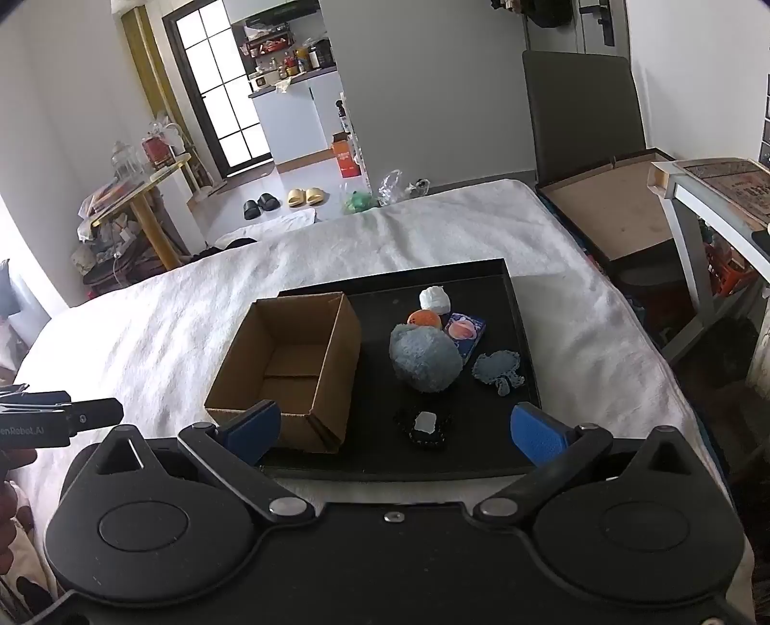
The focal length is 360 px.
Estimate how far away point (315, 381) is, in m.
0.487
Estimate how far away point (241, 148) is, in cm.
292.6
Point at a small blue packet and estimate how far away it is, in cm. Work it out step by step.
Pixel: (463, 328)
Edge pixels: (444, 328), (476, 344)
Span in the image = sqrt((476 - 444)^2 + (344 - 328)^2) = 36 px
Physical span: about 5.0 cm
Depth = focal length * physical span / span in the image = 360 * 5.0 / 36 = 50.0 cm
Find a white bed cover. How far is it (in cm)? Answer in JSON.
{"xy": [150, 343], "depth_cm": 68.4}
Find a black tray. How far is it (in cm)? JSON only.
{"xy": [375, 450], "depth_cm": 39.9}
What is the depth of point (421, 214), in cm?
78.7
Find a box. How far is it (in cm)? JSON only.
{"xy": [292, 352], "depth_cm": 53.2}
